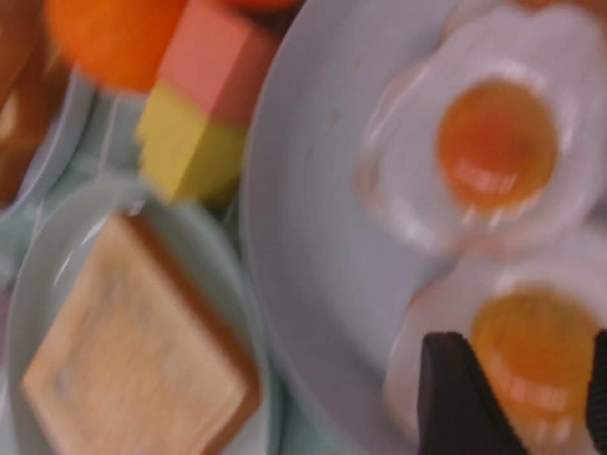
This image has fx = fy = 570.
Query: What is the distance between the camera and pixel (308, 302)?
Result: 22.2 cm.
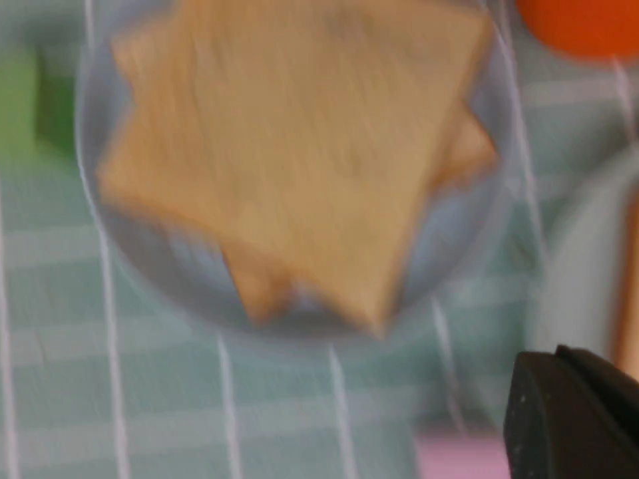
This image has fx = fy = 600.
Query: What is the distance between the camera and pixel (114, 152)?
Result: 22.5 cm.
